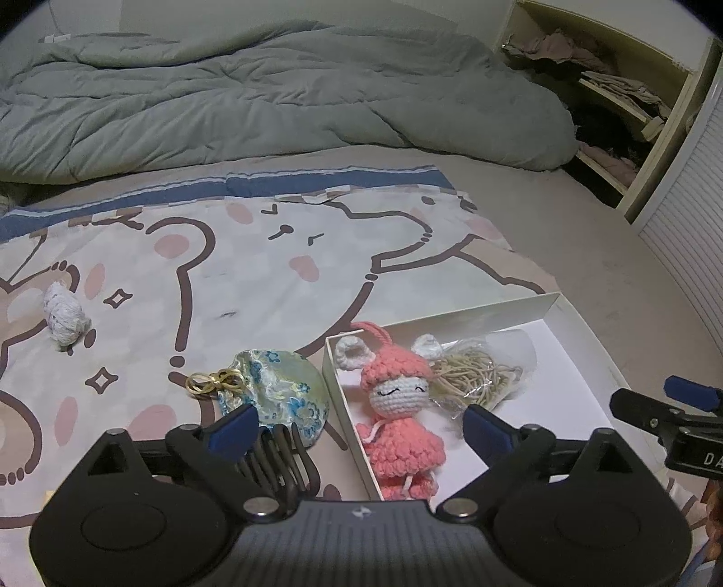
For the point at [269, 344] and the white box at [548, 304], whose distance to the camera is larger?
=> white box at [548, 304]
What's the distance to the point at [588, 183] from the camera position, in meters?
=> 0.884
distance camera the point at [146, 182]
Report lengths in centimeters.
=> 45.4
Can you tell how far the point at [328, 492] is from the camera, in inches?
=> 9.5
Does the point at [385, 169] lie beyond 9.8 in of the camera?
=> yes
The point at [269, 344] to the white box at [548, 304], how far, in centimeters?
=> 34.7
